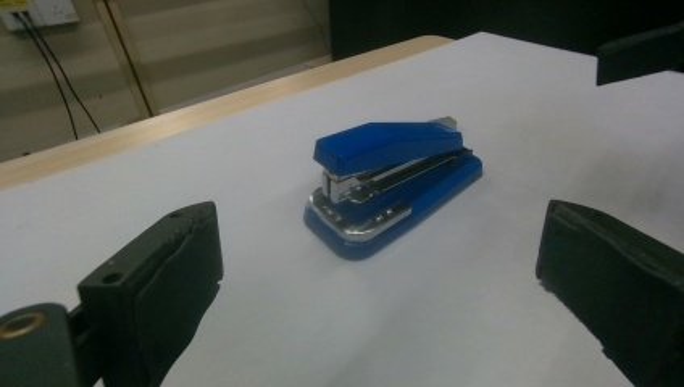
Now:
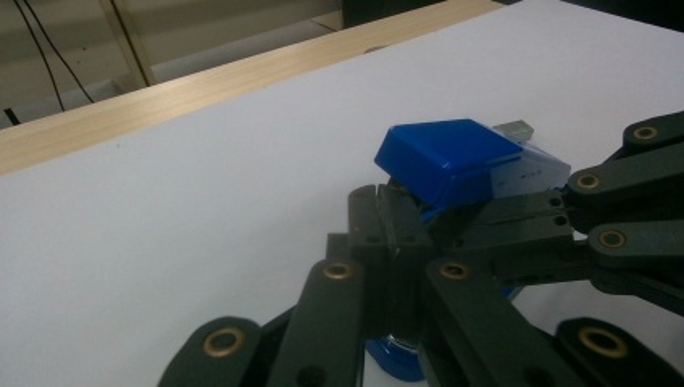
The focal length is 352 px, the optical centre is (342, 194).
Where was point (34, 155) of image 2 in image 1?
[91, 159]
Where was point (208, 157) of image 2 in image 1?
[222, 149]
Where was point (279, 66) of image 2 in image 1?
[273, 93]
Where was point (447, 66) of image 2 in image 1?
[401, 85]
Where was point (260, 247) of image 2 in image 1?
[260, 198]
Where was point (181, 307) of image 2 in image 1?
hidden
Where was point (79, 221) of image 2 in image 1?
[135, 190]
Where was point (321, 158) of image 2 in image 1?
[303, 147]
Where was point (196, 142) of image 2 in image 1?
[212, 141]
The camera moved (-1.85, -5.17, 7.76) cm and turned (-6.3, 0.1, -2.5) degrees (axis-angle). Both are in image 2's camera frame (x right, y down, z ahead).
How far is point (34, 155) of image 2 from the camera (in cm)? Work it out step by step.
Match in image 1: (91, 159)
Lens distortion: small
With the camera's turn undone = (91, 159) rotated by (6.3, -0.1, 2.5) degrees = (88, 108)
Disparity in x = 88 - 34 = 54 px
Pixels from centre = 88 - 342 = -254 px
Depth = (focal length × move right - pixels from centre × move ahead) / disparity = (352 × (-1.85) - (-254) × 7.76) / 54 = (-651.2 - (-1971.04)) / 54 = 1319.84 / 54 = 24.4 cm
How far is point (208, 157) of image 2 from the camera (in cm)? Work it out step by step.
Match in image 1: (222, 149)
Lens distortion: small
With the camera's turn undone = (222, 149) rotated by (6.3, -0.1, 2.5) degrees = (222, 104)
Disparity in y = 104 - 157 = -53 px
Pixels from centre = 104 - 194 = -90 px
Depth = (focal length × move down - pixels from centre × move ahead) / disparity = (352 × (-5.17) - (-90) × 7.76) / (-53) = (-1819.84 - (-698.4)) / (-53) = -1121.44 / (-53) = 21.2 cm
